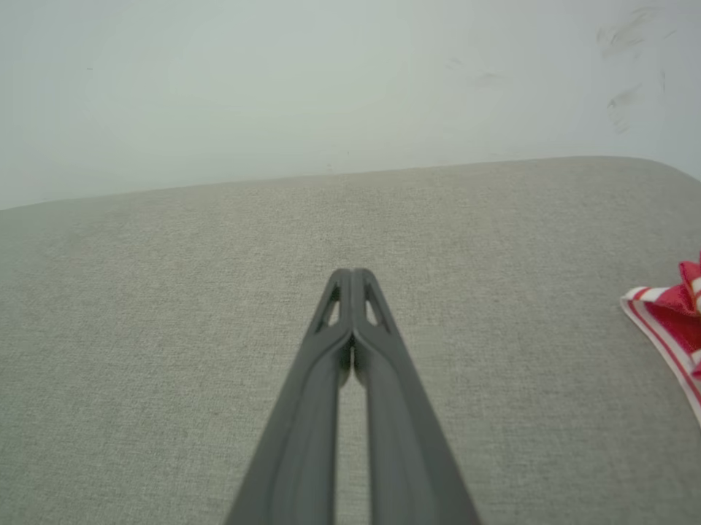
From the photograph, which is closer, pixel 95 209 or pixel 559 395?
pixel 559 395

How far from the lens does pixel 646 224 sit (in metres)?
0.309

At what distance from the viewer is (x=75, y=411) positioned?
0.734ft

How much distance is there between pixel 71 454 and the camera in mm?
205

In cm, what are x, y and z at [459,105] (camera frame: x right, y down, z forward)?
(17.4, -25.1, 56.2)

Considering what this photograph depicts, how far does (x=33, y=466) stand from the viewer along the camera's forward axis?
0.663 ft

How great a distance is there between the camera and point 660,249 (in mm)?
282

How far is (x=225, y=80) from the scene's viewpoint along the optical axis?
1.887 ft

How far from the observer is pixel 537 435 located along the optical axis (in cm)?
18.6

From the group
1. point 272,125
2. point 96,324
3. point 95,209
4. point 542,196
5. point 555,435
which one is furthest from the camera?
point 272,125

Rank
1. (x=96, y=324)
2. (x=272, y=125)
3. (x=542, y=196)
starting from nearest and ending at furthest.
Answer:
1. (x=96, y=324)
2. (x=542, y=196)
3. (x=272, y=125)

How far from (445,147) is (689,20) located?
36.8 cm

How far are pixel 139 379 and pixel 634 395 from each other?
0.304 m

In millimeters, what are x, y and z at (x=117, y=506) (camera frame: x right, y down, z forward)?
(-125, 131, 185)

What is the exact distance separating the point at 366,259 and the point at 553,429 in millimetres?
177

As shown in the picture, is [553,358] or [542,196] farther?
[542,196]

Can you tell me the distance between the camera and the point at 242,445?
198 mm

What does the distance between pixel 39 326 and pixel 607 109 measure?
0.767 m

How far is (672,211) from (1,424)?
0.560 meters

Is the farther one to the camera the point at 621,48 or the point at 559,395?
the point at 621,48

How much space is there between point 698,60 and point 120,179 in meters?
1.008

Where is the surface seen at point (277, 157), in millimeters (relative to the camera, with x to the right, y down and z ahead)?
(-133, -193, 644)

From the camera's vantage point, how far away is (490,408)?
0.652ft
